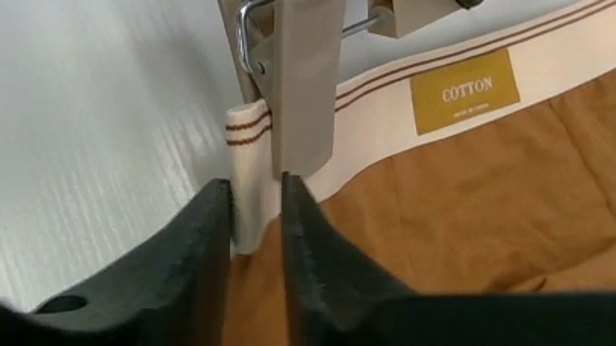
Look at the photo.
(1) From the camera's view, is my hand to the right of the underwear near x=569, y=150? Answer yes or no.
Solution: No.
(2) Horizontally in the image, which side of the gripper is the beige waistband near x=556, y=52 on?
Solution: right
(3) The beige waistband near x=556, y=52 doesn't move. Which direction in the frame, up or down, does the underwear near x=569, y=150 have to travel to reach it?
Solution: up
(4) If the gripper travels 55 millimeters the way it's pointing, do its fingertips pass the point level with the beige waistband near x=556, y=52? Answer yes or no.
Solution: No.
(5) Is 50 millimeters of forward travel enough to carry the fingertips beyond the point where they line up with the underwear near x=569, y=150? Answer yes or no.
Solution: No.
